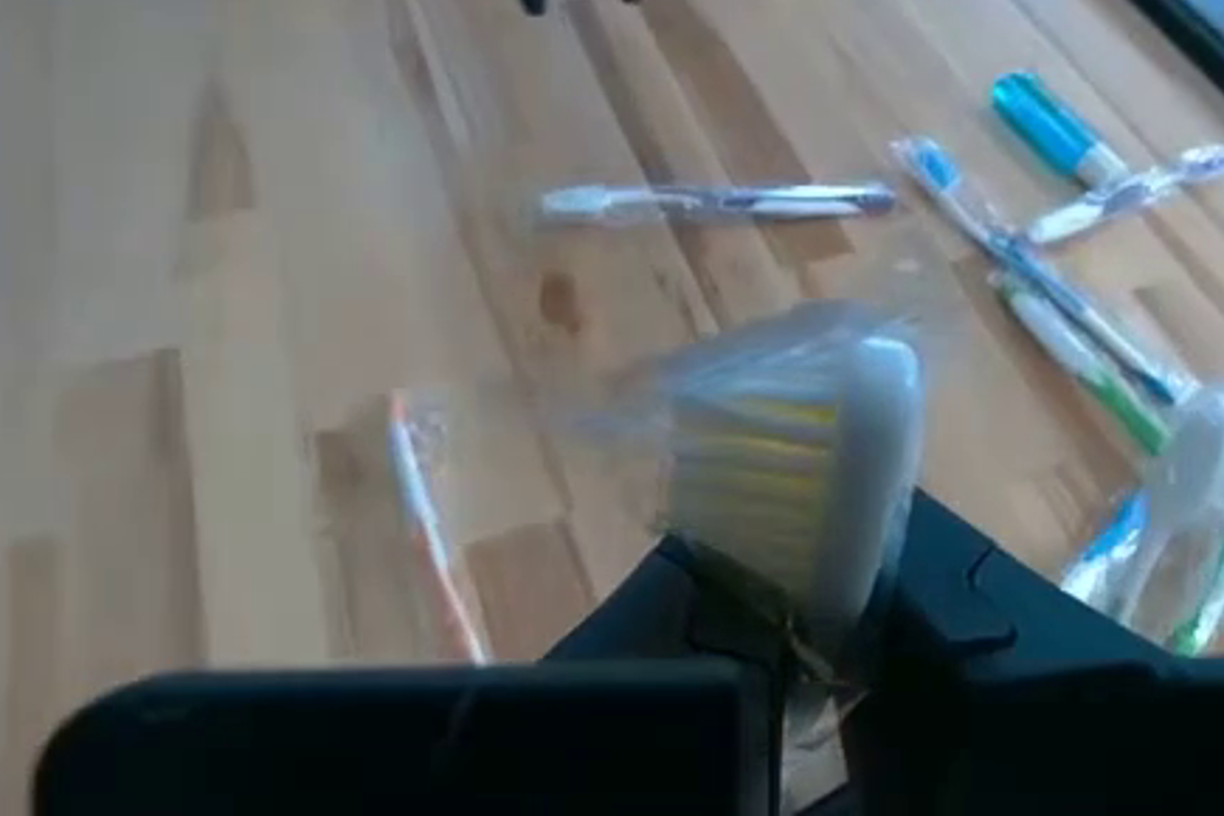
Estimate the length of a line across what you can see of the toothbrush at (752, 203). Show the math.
True size ≈ 18.7 cm
Endpoints: (541, 206), (896, 201)
Size in the image = √((896 − 541)² + (206 − 201)²) = 355 px
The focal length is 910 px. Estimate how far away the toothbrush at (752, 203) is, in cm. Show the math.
Depth = focal length × true size / size in the image = 910 × 18.7 / 355 = 47.9 cm
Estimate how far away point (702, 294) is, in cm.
43.2
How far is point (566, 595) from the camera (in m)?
0.33
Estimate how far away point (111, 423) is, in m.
0.34
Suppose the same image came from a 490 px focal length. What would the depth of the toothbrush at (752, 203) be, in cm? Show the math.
Depth = focal length × true size / size in the image = 490 × 18.7 / 355 = 25.8 cm
